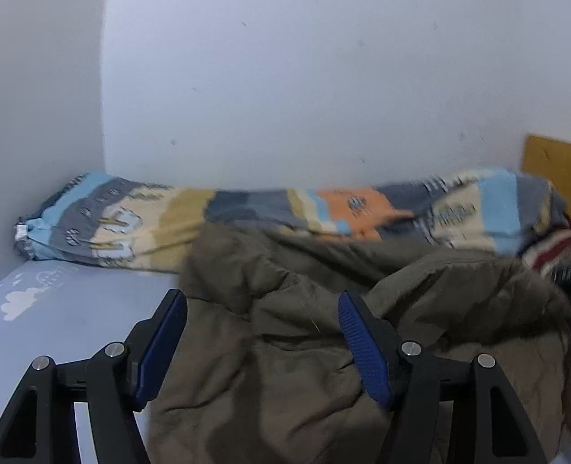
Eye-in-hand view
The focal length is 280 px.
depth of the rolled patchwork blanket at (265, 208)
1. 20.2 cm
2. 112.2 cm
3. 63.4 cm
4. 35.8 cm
3.
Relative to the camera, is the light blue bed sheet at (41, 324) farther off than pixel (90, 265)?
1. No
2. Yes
1.
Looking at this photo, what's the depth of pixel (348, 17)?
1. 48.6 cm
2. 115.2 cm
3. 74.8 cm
3.
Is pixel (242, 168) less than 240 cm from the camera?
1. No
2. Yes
2.
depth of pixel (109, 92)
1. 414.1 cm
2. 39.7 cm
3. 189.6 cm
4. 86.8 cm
4.
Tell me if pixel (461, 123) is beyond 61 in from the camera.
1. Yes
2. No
2.
